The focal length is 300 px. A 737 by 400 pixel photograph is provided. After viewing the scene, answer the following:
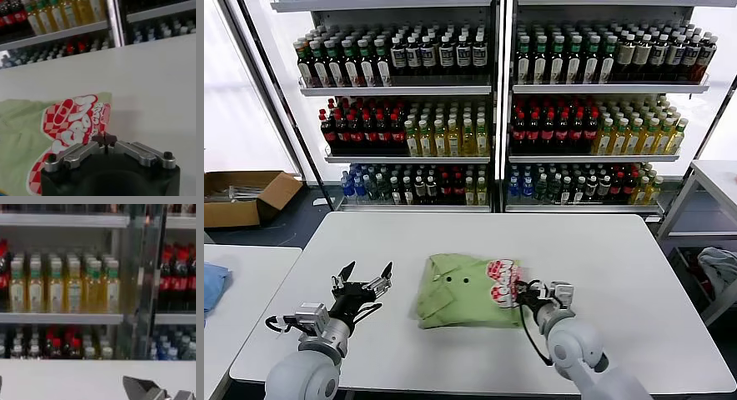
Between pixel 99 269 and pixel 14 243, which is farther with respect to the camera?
pixel 14 243

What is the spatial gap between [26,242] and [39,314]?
434 millimetres

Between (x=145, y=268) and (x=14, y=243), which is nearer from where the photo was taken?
(x=145, y=268)

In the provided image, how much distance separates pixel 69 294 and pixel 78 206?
32.3 centimetres

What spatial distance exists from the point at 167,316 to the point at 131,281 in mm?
209

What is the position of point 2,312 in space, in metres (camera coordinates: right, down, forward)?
(-0.364, 0.040, 1.074)

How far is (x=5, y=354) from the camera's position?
117.2 centimetres

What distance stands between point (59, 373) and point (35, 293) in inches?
23.42

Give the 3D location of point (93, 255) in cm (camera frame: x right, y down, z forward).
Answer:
(-2.4, -19.5, 125.4)

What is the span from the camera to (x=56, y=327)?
1.287 metres

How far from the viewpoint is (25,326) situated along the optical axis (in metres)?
1.353

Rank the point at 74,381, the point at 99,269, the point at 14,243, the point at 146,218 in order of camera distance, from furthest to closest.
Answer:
1. the point at 14,243
2. the point at 99,269
3. the point at 146,218
4. the point at 74,381

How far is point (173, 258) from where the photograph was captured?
4.025ft

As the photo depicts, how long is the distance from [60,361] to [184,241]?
109.1 cm

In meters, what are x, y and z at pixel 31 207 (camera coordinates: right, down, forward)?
(-0.241, -0.344, 1.048)

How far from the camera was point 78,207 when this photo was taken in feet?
3.569

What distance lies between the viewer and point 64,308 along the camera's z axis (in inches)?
44.82

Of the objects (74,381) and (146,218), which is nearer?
(74,381)

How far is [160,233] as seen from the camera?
1.005 metres

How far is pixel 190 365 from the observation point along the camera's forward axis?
63.3cm

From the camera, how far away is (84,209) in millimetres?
1094

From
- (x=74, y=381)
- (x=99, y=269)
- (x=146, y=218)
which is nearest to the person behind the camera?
(x=74, y=381)

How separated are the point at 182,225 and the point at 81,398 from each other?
84.2 cm
